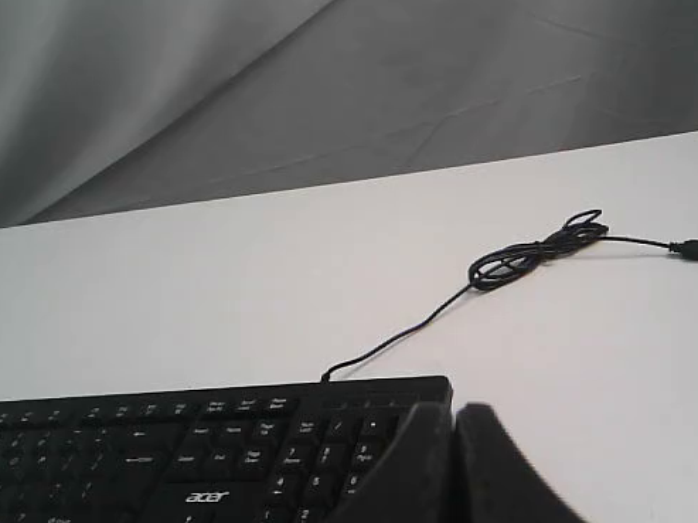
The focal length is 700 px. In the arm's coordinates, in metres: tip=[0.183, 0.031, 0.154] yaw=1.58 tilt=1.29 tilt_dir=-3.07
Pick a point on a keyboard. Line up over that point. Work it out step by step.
Keyboard: pixel (138, 501)
Spot straight below the gripper: below the picture
Error right in the picture ≈ -0.190 m
Error up in the picture ≈ 0.146 m
Picture right, in the arm's axes = (cos(yaw), sin(yaw)) = (cos(1.58), sin(1.58)) = (-0.009, 1.000)
Picture up, in the arm's axes = (-sin(yaw), cos(yaw)) = (-1.000, -0.009)
Move = error right * picture right + error up * picture up = -0.190 * (-0.009, 1.000) + 0.146 * (-1.000, -0.009) = (-0.144, -0.191) m
Target = tip + move = (0.183, 0.031) + (-0.144, -0.191) = (0.039, -0.160) m
Distance to move = sqrt((-0.144)^2 + (-0.191)^2) = 0.239 m
Lined up before moving (within 0.02 m)? 0.239 >= 0.02, so no
